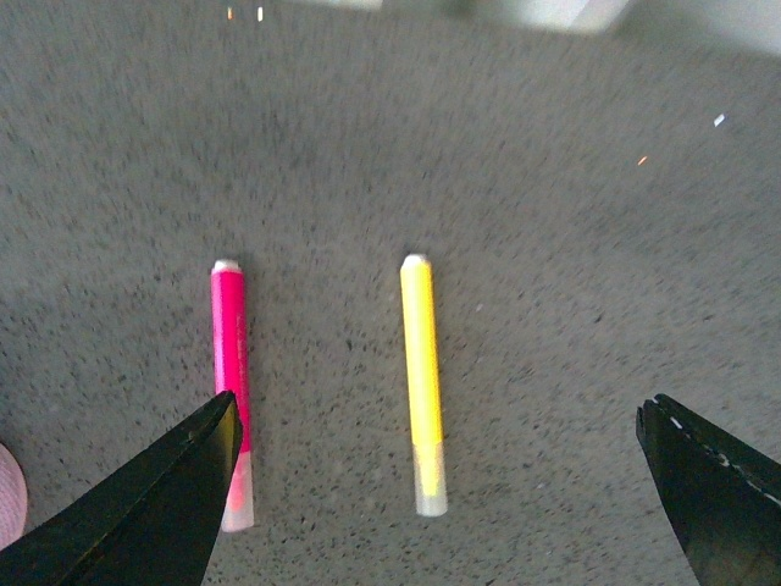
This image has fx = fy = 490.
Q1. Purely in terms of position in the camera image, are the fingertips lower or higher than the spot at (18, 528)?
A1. Higher.

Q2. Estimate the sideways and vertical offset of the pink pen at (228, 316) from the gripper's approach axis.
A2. 0.089 m left; 0.058 m down.

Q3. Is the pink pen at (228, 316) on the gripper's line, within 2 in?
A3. No.

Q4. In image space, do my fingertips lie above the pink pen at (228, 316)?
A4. No.

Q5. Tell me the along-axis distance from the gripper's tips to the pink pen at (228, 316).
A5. 0.128 m.

